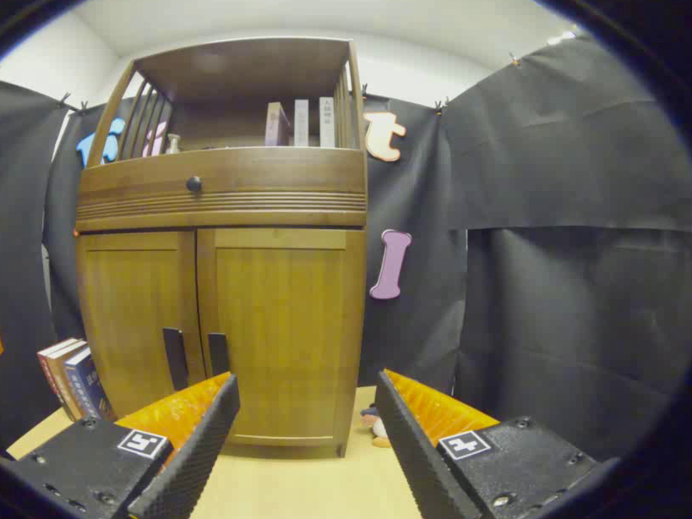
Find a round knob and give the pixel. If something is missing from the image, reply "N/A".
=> (194,184)
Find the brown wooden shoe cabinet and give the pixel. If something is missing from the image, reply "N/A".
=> (222,205)
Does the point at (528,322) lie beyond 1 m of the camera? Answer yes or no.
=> no
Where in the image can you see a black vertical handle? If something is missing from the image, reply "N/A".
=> (176,357)
